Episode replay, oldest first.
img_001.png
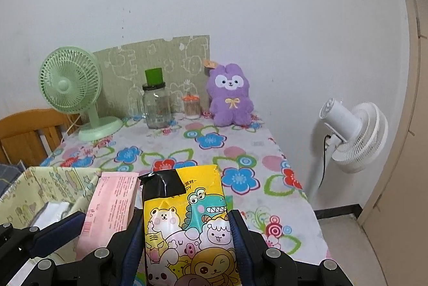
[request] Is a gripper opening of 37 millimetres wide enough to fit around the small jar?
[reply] No
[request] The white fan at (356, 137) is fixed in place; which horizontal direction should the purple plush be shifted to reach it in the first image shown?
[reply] right
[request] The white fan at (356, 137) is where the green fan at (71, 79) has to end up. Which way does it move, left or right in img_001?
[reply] right
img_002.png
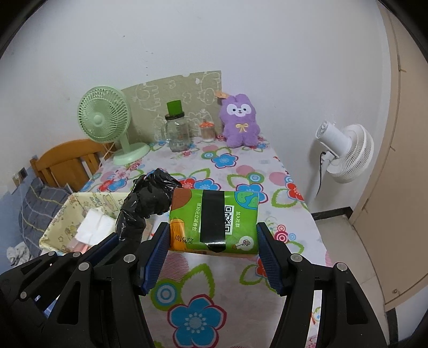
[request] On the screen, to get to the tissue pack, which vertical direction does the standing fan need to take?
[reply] down
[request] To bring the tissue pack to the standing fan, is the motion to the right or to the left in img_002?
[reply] right
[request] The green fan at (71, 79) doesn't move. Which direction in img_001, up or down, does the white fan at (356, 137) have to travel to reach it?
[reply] up
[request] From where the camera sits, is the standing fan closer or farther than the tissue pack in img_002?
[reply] farther
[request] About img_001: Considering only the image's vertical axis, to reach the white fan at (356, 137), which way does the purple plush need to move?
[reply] down
